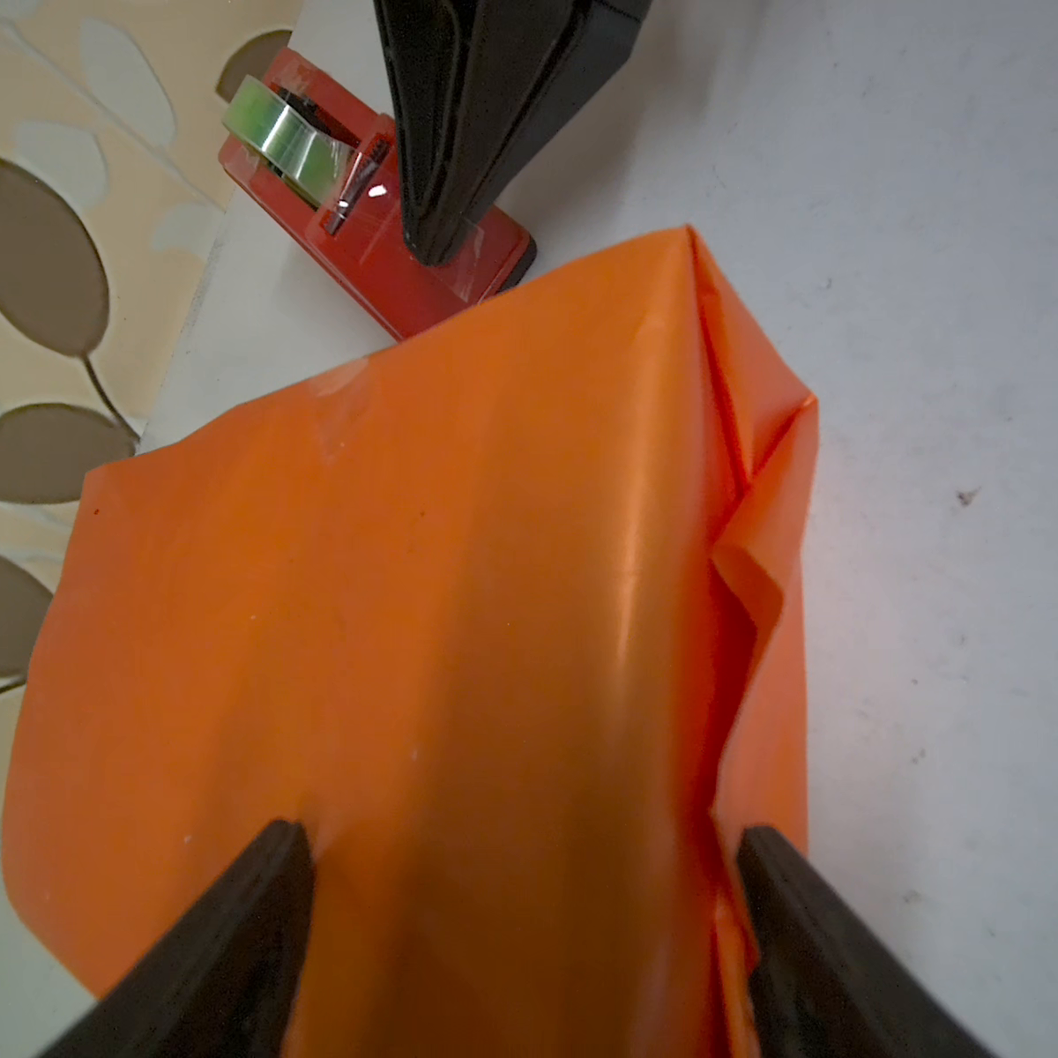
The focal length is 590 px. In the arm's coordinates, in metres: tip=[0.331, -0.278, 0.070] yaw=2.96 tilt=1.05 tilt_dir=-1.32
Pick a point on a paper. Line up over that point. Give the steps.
Paper: at (462, 596)
Going straight down, the gripper lands at: (522, 870)
Error right in the picture ≈ 0.002 m
Error up in the picture ≈ 0.037 m
Picture right, in the arm's axes = (cos(yaw), sin(yaw)) = (cos(2.96), sin(2.96)) = (-0.984, 0.181)
Picture up, in the arm's axes = (-sin(yaw), cos(yaw)) = (-0.181, -0.984)
Move = error right × picture right + error up × picture up = 0.002 × (-0.984, 0.181) + 0.037 × (-0.181, -0.984) = (-0.009, -0.036) m
Goal = tip + move = (0.331, -0.278) + (-0.009, -0.036) = (0.322, -0.314) m
Distance to move = √((-0.009)² + (-0.036)²) = 0.037 m
Lined up to begin with (within 0.02 m)? 0.037 ≥ 0.02, so no
